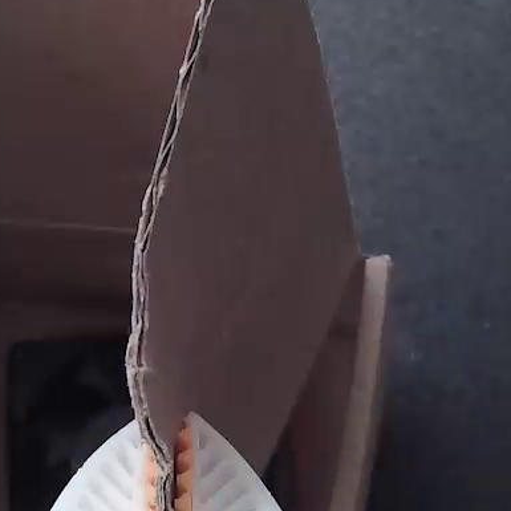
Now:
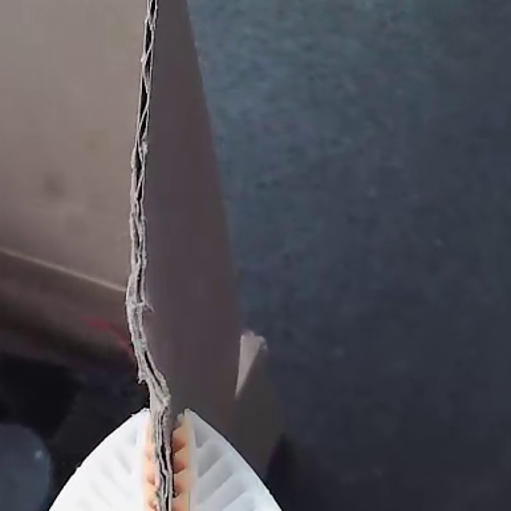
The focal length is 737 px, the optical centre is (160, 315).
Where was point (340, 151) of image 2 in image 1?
[476, 142]
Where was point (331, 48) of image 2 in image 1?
[459, 46]
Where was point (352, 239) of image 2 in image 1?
[493, 223]
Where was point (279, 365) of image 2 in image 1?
[434, 336]
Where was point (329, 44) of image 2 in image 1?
[457, 42]
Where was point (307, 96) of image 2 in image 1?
[442, 88]
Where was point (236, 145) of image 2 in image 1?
[382, 129]
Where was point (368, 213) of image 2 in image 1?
[505, 200]
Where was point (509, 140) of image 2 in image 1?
out of view
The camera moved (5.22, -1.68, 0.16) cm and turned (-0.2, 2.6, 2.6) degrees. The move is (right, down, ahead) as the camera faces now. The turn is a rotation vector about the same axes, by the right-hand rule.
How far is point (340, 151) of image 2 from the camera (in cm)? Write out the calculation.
In image 1: (476, 142)
Lens distortion: too large to triangulate
Depth: about 31.7 cm
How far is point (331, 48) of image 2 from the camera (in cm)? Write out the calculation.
In image 1: (459, 46)
Lens distortion: too large to triangulate
Depth: about 34.6 cm
